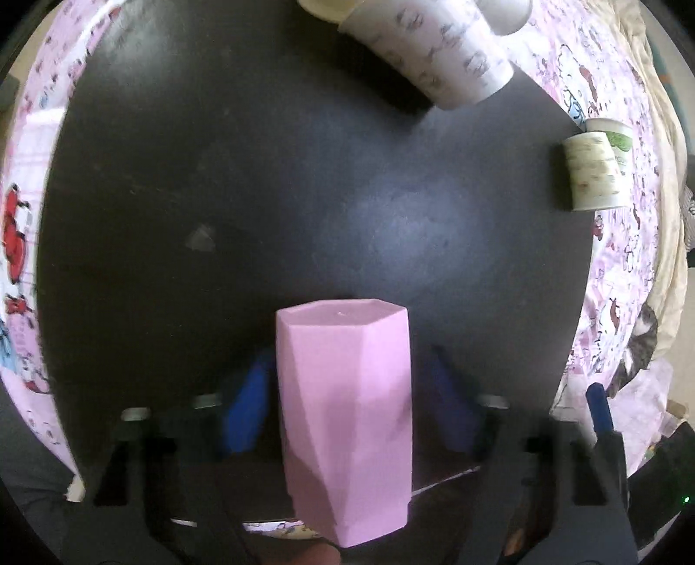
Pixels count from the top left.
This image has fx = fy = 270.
| estimated 3D distance, the black round table at [269, 196] to the pink faceted cup at [345, 417] | 9.7 centimeters |
| proximity winner the black round table at [269, 196] vs the pink faceted cup at [345, 417] | the pink faceted cup |
| point [526, 151] camera range | 16.2 centimeters |
| depth gap point [544, 403] vs point [335, 58] | 14.7 centimeters |
